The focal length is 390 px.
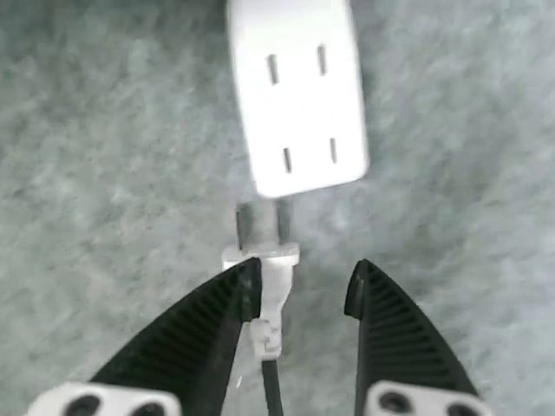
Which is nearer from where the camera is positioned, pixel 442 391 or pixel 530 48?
pixel 442 391

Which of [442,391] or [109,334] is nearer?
[442,391]

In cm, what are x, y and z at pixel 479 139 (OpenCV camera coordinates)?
(6.1, -2.1, 12.3)

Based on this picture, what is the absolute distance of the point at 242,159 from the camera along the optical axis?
0.384 ft

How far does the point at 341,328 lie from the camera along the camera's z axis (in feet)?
0.465

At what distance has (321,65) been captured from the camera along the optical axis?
9.5 cm

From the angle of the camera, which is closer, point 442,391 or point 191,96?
point 442,391

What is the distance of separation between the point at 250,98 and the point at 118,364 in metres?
0.067

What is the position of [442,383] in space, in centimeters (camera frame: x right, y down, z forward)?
(3.2, 3.6, 8.0)

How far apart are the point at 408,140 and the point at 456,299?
63 mm

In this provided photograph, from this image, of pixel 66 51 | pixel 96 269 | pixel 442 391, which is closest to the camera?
pixel 442 391

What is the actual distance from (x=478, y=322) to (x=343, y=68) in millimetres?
109

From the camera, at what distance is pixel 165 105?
110 millimetres

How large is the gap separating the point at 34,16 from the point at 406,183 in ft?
0.372

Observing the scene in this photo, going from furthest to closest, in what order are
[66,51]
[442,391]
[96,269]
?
[96,269] > [66,51] > [442,391]

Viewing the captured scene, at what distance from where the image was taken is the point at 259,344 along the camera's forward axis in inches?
5.48

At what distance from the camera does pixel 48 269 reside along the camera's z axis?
0.123 meters

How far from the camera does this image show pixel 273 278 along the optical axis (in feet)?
0.421

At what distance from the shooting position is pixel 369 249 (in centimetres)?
13.2

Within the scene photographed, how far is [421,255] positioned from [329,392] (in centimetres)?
6.4

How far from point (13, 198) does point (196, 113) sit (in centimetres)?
5.9

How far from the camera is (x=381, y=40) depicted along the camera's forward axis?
0.359ft

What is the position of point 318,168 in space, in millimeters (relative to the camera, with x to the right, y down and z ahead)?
(9, -11, 103)
